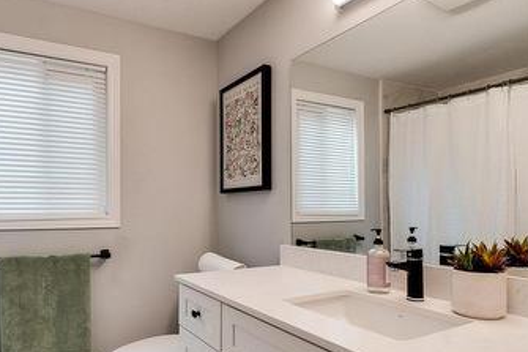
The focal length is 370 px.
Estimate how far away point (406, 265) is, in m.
1.145
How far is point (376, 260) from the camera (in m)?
1.261
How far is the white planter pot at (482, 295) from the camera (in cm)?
94.5
